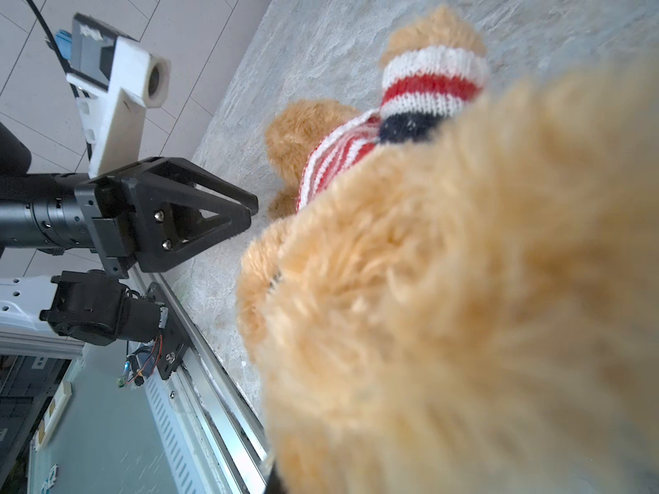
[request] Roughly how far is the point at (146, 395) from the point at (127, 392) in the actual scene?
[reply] Somewhere around 78 millimeters.
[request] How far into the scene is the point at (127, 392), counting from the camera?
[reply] Approximately 443 millimeters.
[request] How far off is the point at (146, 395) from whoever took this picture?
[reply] Its depth is about 404 millimeters.
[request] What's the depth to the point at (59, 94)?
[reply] Looks like 507 millimeters.
